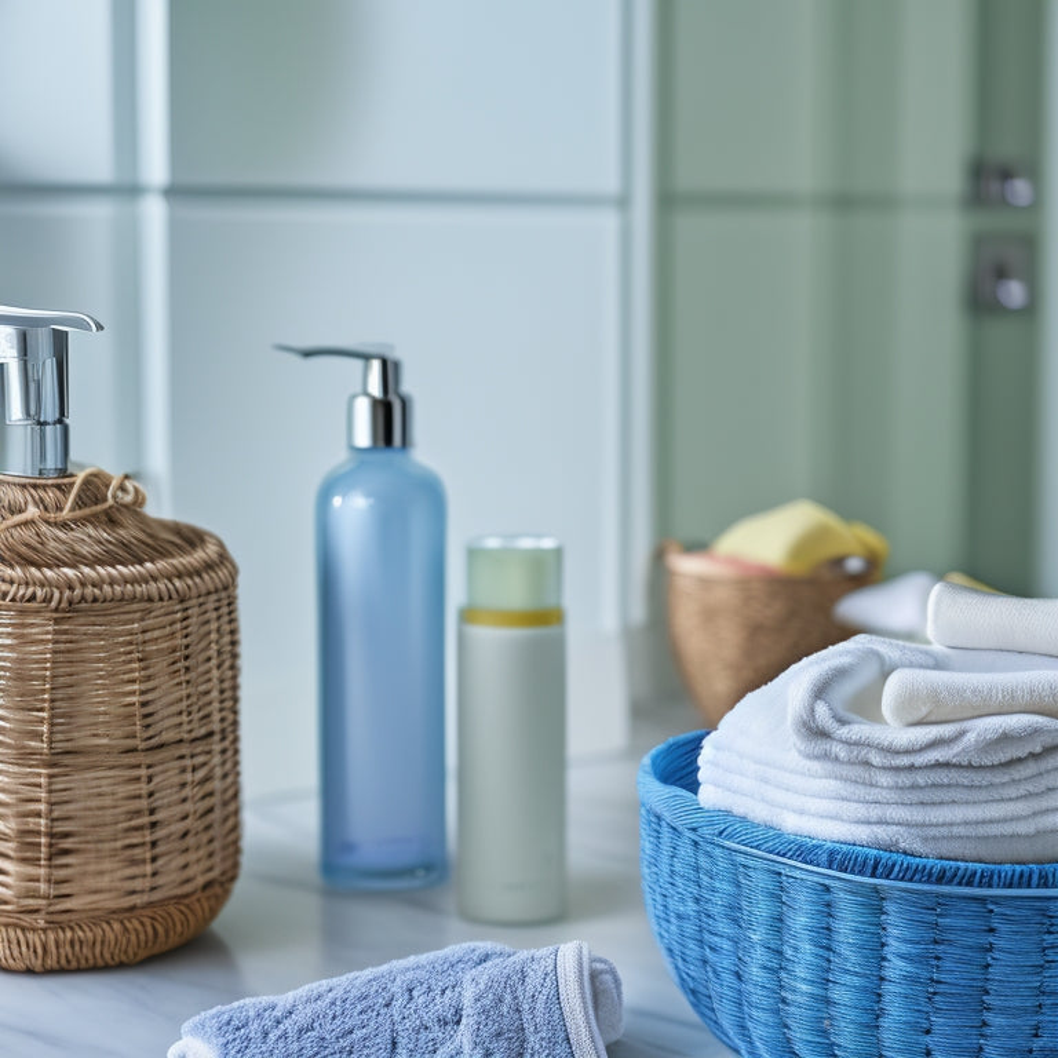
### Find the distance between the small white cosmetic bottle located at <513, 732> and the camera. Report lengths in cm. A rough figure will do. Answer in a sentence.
The small white cosmetic bottle located at <513, 732> has a depth from the camera of 91 cm.

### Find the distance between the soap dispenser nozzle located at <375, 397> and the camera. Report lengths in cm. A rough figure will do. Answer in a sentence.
The soap dispenser nozzle located at <375, 397> has a depth from the camera of 93 cm.

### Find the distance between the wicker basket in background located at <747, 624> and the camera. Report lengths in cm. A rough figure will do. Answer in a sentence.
The wicker basket in background located at <747, 624> has a depth from the camera of 113 cm.

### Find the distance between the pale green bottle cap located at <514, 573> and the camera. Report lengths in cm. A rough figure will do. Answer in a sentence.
The pale green bottle cap located at <514, 573> has a depth from the camera of 91 cm.

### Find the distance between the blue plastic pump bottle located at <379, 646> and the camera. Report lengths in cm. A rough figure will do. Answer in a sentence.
The blue plastic pump bottle located at <379, 646> has a depth from the camera of 94 cm.

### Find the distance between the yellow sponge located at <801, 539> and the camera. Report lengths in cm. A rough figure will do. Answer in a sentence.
The yellow sponge located at <801, 539> has a depth from the camera of 113 cm.

